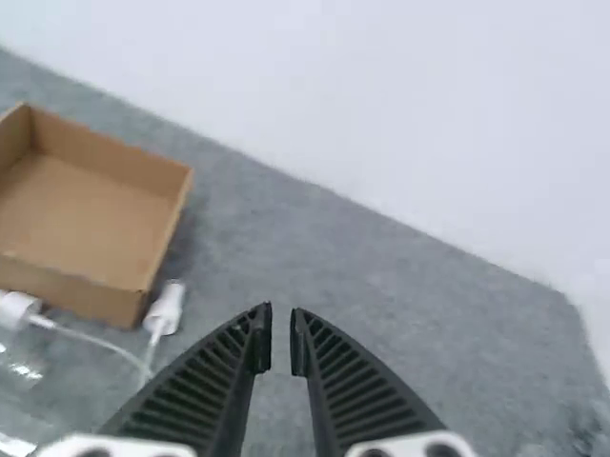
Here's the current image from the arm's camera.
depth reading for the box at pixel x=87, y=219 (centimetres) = 38.3
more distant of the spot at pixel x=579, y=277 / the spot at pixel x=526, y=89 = spot at pixel x=579, y=277
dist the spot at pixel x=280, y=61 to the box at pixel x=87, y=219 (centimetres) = 25.5
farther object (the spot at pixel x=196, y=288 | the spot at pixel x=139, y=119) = spot at pixel x=139, y=119
